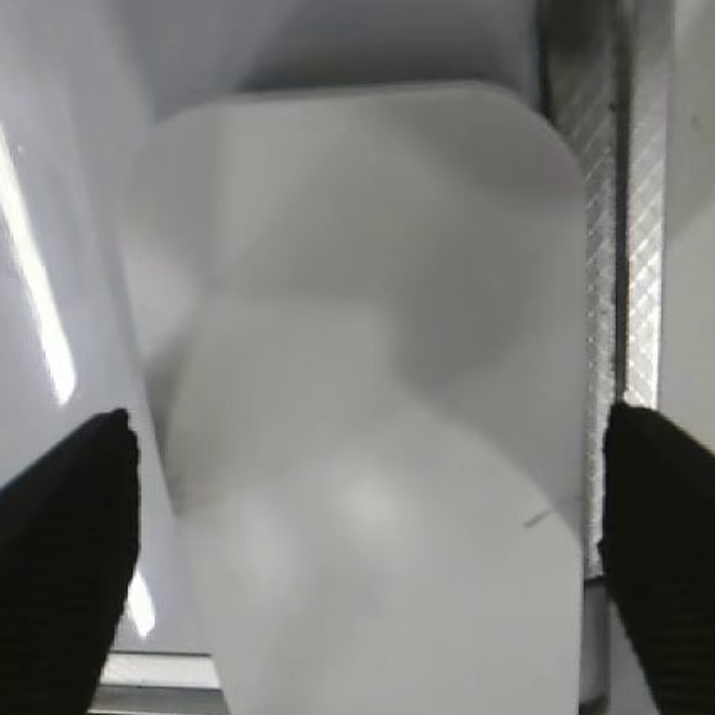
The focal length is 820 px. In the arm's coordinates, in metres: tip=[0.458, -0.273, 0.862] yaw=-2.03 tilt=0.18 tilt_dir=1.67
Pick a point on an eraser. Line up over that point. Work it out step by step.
Eraser: pixel (370, 338)
Spot straight below the gripper: (365, 462)
Gap right in the image ≈ 0.000 m
Gap up in the image ≈ 0.020 m
Image right, in the arm's axes = (cos(yaw), sin(yaw)) = (cos(-2.03), sin(-2.03)) = (-0.443, -0.896)
Image up, in the arm's axes = (-sin(yaw), cos(yaw)) = (0.896, -0.443)
Move = gap right × image right + gap up × image up = 0.000 × (-0.443, -0.896) + 0.020 × (0.896, -0.443) = (0.018, -0.009) m
Goal = tip + move = (0.458, -0.273) + (0.018, -0.009) = (0.476, -0.282) m
Distance to move = √(0.018² + (-0.009)²) = 0.02012 m
Lined up before moving (within 0.02 m)? 0.02012 ≥ 0.02, so no
